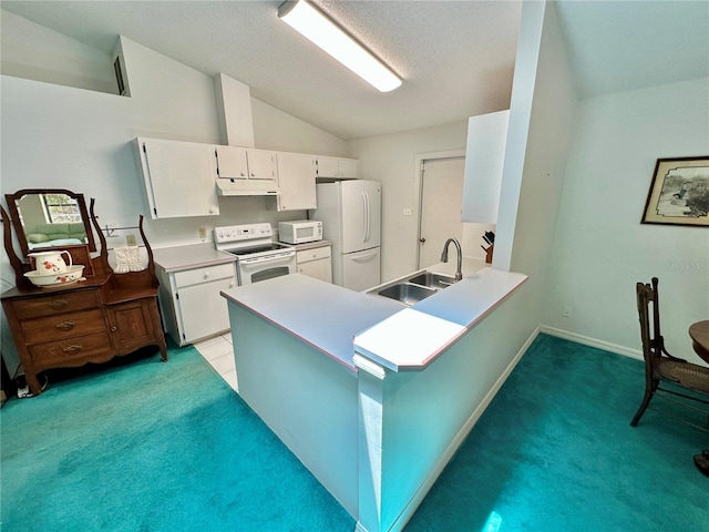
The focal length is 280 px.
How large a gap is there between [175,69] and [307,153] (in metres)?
1.68

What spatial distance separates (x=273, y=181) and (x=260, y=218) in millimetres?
614

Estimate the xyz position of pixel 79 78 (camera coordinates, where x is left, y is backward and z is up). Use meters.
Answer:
(2.53, -2.55, 1.73)

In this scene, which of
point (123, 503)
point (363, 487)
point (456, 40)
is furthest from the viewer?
point (456, 40)

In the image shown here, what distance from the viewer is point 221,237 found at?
10.6ft

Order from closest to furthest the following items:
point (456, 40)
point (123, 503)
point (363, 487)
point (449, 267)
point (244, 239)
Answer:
point (363, 487) < point (123, 503) < point (456, 40) < point (449, 267) < point (244, 239)

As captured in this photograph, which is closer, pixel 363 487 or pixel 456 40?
pixel 363 487

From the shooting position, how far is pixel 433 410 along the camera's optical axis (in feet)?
4.39

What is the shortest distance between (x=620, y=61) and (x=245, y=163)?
332 centimetres

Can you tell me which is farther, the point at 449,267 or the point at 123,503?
the point at 449,267

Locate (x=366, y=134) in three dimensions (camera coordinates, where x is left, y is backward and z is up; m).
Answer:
(-0.17, -4.05, 1.92)

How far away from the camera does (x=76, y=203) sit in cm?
239

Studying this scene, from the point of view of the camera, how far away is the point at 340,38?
81.1 inches

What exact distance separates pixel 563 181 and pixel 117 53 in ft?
14.2

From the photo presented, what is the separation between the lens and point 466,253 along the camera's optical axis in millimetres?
3342

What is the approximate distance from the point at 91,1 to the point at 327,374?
3095 mm

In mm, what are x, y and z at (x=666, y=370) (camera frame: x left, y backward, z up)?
(-1915, -1703, -643)

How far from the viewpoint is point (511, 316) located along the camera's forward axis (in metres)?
2.12

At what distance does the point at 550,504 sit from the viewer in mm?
1367

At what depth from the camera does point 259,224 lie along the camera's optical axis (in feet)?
11.7

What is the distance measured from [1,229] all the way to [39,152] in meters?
0.69

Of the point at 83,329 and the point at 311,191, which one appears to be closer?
the point at 83,329

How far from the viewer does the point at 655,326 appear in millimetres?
1851
